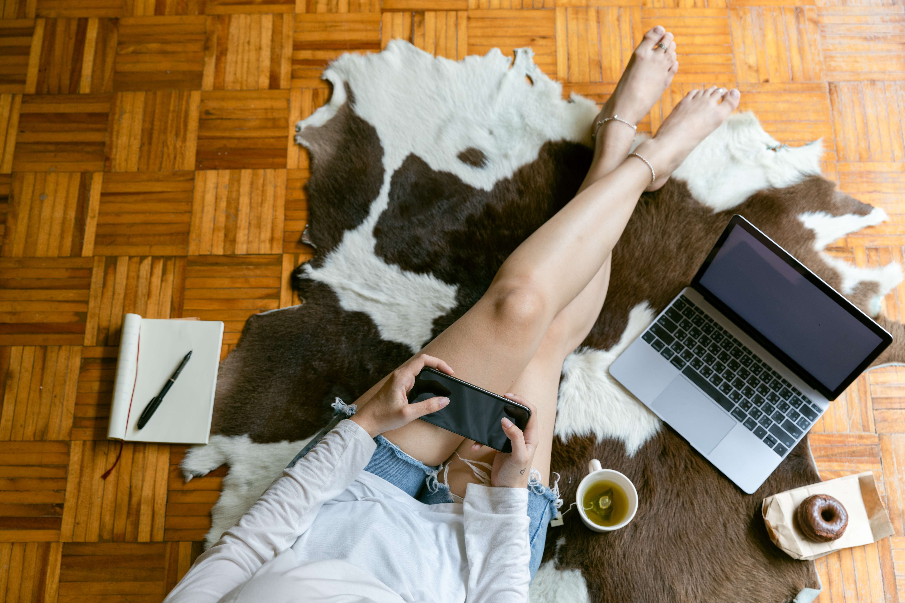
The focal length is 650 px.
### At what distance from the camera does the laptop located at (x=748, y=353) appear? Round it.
98 cm

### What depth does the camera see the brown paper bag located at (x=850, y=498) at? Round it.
98 cm

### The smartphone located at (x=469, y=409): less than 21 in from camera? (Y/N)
N

